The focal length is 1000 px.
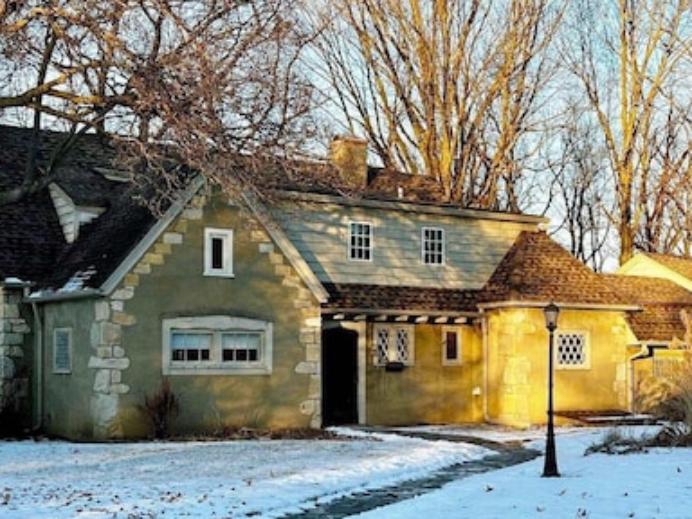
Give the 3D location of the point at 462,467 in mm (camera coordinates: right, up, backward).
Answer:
(1954, -3507, -16634)

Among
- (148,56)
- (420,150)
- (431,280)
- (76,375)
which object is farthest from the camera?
(420,150)

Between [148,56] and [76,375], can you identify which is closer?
[148,56]

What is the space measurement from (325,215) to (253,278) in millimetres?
3836

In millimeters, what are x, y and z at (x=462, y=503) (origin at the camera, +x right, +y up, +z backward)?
(1422, -2996, -12083)

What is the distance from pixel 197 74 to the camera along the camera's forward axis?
672 inches

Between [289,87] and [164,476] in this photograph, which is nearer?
[164,476]

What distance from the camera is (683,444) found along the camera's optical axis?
1824 cm

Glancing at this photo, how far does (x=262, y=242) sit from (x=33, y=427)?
6.71 m

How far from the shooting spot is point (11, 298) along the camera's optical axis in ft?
76.7

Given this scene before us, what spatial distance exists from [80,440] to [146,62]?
844 centimetres

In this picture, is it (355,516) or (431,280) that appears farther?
(431,280)

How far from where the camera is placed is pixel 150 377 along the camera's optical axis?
2105 cm

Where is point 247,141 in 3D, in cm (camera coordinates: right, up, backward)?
(-169, 204, -1775)

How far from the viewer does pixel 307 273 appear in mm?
22844

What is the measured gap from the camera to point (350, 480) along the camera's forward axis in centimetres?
1449

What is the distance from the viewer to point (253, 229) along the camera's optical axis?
73.8 ft

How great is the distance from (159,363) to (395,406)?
6.54 metres

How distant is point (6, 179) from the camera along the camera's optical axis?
25206mm

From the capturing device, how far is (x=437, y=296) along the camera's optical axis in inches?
1013

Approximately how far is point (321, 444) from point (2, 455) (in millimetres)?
5921

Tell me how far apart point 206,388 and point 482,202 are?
18.5m

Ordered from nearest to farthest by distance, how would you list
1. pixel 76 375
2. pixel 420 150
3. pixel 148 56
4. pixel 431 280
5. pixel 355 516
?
pixel 355 516, pixel 148 56, pixel 76 375, pixel 431 280, pixel 420 150
